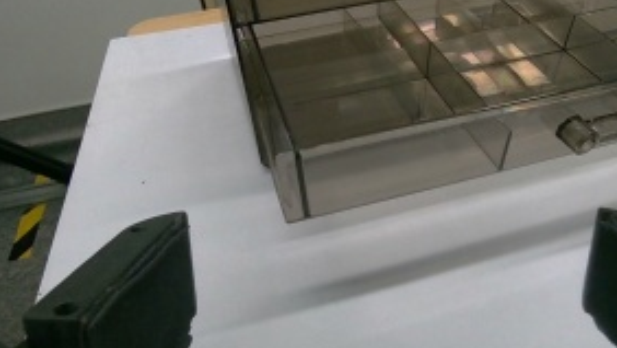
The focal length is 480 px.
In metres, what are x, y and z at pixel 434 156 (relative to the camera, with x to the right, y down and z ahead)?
(0.042, -0.006, 0.158)

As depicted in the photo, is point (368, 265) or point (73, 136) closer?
point (368, 265)

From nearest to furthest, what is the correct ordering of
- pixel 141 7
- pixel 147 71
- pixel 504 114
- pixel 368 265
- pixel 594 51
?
pixel 504 114, pixel 368 265, pixel 594 51, pixel 147 71, pixel 141 7

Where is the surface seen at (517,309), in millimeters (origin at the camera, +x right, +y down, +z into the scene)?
(74, 48, 160)

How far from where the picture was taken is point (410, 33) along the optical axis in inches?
8.32

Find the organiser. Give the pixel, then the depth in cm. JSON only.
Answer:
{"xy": [486, 84], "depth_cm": 23.4}

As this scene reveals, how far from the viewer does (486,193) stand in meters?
0.207

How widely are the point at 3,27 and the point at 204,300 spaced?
1.350m

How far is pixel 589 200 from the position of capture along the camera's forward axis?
7.73 inches

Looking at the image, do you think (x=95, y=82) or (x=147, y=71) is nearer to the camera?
(x=147, y=71)

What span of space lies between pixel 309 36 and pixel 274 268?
0.096 metres

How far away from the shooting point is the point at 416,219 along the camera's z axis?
7.84 inches

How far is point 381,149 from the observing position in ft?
0.493

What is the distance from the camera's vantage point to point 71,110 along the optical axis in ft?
4.686

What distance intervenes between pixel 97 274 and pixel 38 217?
1.248 metres

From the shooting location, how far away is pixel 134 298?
7.2 cm

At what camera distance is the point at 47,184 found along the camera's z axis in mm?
1248

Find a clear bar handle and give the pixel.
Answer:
[607, 128]

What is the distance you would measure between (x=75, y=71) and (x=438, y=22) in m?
1.352
